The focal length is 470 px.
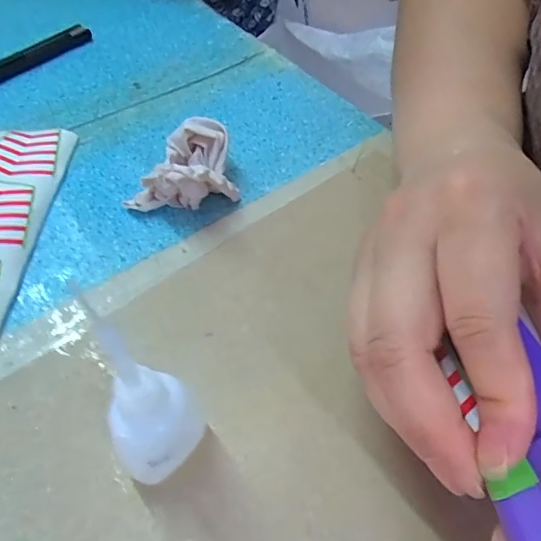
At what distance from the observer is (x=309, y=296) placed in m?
0.244

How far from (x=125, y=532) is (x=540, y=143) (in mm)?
228

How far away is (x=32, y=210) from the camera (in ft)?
0.861

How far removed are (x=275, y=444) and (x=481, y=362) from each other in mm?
96

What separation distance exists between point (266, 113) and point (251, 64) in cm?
6.5

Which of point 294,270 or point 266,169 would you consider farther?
point 266,169

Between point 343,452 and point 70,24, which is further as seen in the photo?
point 70,24

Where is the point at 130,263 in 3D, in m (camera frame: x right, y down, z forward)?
(-0.076, -0.004, 0.253)

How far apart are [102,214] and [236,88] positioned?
0.500ft

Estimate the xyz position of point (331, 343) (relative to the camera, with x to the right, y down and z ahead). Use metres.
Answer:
(0.029, 0.035, 0.225)

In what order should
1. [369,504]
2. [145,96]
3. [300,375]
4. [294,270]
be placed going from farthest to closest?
[145,96] > [294,270] > [300,375] > [369,504]

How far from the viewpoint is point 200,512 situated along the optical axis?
18.0 centimetres

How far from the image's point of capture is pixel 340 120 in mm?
337

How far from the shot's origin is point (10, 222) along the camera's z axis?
250 millimetres

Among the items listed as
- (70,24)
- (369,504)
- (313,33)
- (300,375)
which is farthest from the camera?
(313,33)

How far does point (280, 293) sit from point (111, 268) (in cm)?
9.1

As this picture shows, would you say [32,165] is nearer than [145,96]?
Yes

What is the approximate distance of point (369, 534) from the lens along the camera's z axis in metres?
0.179

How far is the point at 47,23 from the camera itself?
0.393 metres

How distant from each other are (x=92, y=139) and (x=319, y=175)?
15.2 cm

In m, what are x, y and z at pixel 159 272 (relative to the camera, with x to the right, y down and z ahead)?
(-0.059, 0.001, 0.248)

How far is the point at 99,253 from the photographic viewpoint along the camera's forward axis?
25.5 centimetres

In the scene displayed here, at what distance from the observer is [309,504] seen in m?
0.185
